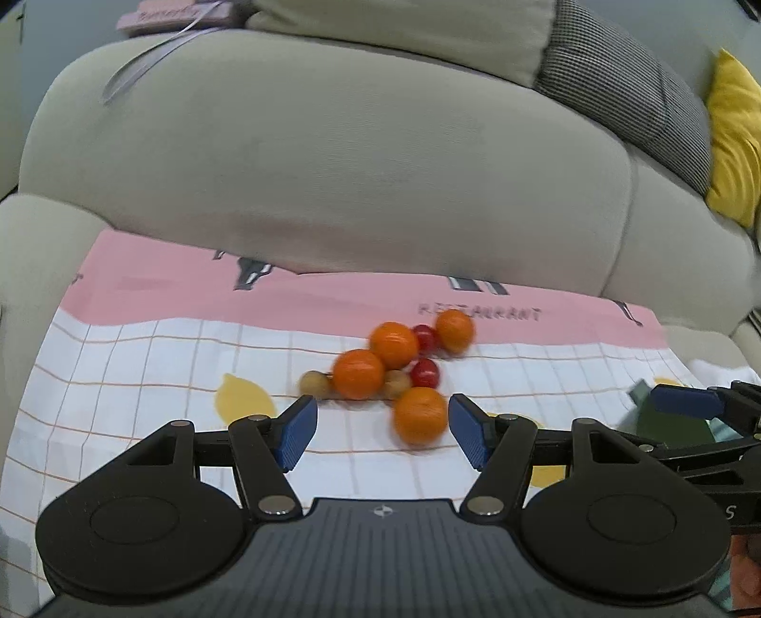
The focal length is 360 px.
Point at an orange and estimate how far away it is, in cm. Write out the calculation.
Position in the image: (395, 342)
Endpoints: (379, 326), (410, 362)
Apparent span = √((410 - 379)² + (362 - 326)²) = 48 px
Real span ≈ 4.2 cm
Distance = focal length · real span / apparent span = 360 · 4.2 / 48 = 31.5 cm
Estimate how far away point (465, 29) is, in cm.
33.6
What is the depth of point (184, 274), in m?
0.346
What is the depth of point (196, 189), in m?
0.357
